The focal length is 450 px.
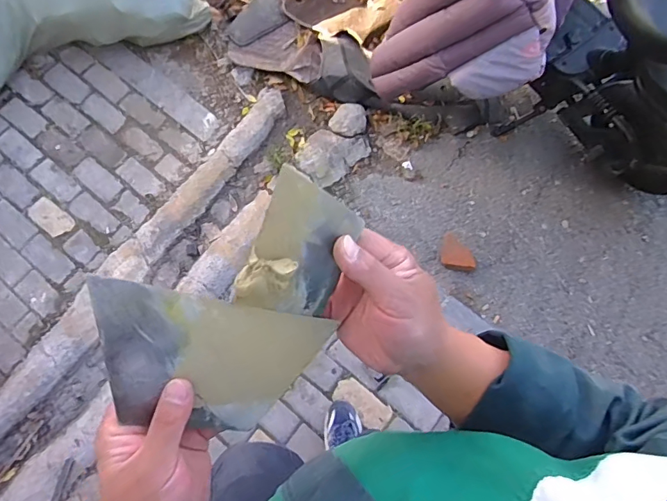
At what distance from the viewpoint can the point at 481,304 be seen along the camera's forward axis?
5.002 feet

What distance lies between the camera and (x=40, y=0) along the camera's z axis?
1.494m

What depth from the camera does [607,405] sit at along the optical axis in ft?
1.192

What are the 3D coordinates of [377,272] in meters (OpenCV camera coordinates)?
(0.031, 0.015, 0.317)

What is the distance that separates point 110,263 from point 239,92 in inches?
31.35

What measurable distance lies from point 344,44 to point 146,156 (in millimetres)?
848

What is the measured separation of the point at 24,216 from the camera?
155.5cm

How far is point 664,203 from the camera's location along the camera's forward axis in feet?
5.193

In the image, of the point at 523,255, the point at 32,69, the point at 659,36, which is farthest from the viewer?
the point at 32,69

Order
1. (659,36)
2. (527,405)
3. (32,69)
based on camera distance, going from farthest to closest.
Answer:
(32,69) > (659,36) > (527,405)

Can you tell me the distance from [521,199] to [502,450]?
1.475m

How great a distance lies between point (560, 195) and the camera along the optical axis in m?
1.636

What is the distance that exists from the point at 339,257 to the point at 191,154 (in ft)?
4.888

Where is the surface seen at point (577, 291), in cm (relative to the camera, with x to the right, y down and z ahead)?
(82.1, 13.9, 154.7)

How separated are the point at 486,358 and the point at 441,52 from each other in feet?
3.798

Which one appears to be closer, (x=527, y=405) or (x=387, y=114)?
(x=527, y=405)

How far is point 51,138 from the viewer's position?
5.408 feet

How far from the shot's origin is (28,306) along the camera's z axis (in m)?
1.463

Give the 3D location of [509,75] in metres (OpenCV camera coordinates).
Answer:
(0.502, -0.499, 1.315)

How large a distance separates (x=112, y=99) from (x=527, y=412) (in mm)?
1836

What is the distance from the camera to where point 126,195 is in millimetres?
1586

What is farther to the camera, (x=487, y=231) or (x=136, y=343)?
(x=487, y=231)

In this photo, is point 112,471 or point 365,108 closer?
point 112,471
